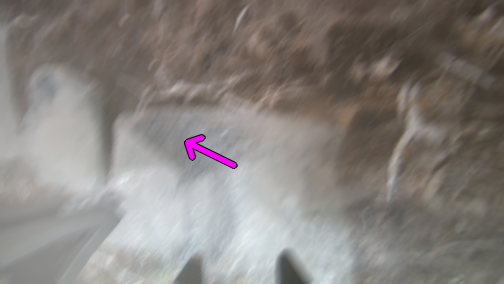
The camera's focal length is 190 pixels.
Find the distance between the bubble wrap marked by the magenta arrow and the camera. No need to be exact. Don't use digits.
one hundred sixty-six millimetres
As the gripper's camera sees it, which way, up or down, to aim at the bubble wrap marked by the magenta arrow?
up
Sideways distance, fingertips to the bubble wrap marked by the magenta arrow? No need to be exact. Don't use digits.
left by forty-seven millimetres
